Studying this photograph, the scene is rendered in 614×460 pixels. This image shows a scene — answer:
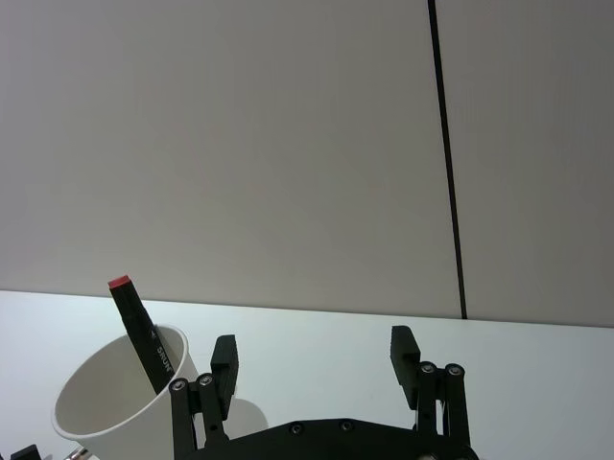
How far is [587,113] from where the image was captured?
219 mm

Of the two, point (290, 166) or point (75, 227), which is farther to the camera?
point (75, 227)

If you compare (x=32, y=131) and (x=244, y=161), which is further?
(x=32, y=131)

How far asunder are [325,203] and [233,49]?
14.3 cm

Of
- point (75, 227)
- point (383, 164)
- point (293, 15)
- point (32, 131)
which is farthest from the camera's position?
point (75, 227)

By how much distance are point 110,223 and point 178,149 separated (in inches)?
7.32

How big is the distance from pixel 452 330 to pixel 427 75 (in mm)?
224

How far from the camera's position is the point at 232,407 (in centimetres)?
34.1

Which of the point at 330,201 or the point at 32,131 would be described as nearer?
the point at 330,201

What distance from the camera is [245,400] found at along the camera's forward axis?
344 mm

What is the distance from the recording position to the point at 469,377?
30.4 centimetres

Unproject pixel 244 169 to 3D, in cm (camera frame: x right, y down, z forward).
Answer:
(-5.4, -5.6, 34.5)

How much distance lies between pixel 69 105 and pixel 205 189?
0.17 m

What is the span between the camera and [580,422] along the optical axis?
0.26 metres

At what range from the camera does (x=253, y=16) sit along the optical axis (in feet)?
0.86

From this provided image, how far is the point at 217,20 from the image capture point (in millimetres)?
275

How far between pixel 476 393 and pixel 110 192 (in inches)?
16.84

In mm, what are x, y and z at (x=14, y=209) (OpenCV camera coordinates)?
(-426, -31, 551)

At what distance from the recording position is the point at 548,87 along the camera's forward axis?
22.0cm

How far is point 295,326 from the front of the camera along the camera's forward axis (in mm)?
403

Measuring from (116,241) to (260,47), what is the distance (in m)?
0.34

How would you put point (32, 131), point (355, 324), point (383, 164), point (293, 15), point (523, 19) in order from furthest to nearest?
point (32, 131)
point (355, 324)
point (383, 164)
point (293, 15)
point (523, 19)

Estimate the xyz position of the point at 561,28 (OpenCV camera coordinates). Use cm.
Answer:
(13.9, -10.9, 20.2)
